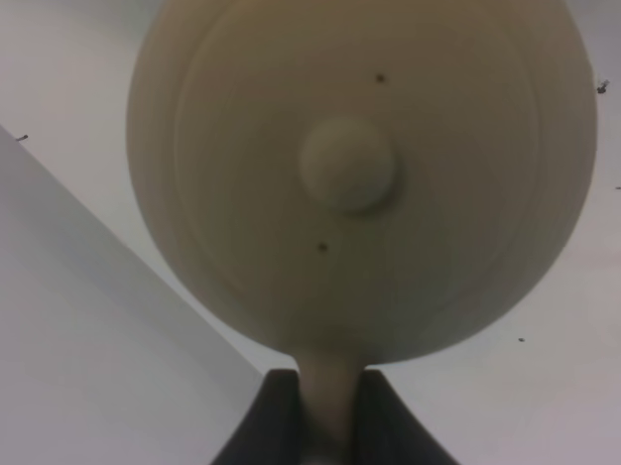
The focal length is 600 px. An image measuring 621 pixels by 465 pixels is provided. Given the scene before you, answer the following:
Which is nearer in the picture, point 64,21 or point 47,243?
point 64,21

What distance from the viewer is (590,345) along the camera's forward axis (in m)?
0.27

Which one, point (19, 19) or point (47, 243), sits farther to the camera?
point (47, 243)

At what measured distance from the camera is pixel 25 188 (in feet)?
1.02

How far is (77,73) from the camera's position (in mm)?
246

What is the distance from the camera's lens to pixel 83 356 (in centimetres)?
33.9

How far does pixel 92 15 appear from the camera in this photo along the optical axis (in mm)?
217

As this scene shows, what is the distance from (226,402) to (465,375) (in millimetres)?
158

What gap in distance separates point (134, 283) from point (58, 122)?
4.23 inches

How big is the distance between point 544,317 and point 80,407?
0.810ft

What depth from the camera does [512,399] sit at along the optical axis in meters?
0.31

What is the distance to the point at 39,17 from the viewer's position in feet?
0.75

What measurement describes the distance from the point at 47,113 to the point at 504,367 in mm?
244

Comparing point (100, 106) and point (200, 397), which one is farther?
point (200, 397)

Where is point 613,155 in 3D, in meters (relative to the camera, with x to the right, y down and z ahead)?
(0.101, -0.026, 0.204)

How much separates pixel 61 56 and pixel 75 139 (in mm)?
48

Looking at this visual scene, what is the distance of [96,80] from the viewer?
0.802ft

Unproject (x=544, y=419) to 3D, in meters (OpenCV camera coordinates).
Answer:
(0.120, 0.096, 0.314)

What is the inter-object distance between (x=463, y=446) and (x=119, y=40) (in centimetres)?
28.2

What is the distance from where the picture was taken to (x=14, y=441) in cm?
31.8

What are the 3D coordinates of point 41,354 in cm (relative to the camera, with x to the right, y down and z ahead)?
(-14.4, 6.5, 32.6)
